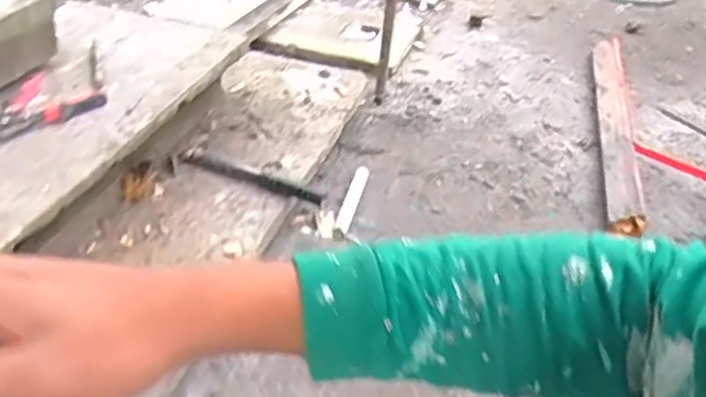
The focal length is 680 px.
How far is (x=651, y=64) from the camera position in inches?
81.71

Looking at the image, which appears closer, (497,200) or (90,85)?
(90,85)

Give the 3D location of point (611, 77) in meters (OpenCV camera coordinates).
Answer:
(0.719, -0.338, 1.884)

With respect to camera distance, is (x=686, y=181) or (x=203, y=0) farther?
(x=203, y=0)

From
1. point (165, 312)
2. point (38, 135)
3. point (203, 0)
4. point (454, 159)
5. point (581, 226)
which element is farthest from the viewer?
point (203, 0)

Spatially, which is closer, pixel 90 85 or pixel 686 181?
pixel 90 85

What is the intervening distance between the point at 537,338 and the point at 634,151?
4.602 feet

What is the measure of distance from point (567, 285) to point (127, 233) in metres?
0.916

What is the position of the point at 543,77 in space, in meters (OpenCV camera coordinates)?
(0.561, -0.359, 2.002)

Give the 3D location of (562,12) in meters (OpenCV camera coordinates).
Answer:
(0.752, -0.669, 2.437)

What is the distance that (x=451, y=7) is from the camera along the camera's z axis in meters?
2.388

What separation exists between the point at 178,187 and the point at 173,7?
1.021m

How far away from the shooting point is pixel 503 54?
2.120 meters

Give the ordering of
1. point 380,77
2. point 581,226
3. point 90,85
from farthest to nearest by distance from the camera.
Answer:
point 380,77 > point 581,226 > point 90,85

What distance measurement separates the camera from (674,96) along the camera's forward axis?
195.8 centimetres

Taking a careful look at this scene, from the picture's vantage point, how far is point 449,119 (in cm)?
174.8

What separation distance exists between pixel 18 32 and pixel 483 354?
1.036 meters

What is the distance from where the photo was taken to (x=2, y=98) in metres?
1.128

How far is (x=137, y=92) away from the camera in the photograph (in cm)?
121.1

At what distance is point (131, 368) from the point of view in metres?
0.294

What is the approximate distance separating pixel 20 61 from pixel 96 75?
0.142 metres

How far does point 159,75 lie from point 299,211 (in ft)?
1.213

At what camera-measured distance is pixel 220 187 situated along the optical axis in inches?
48.87
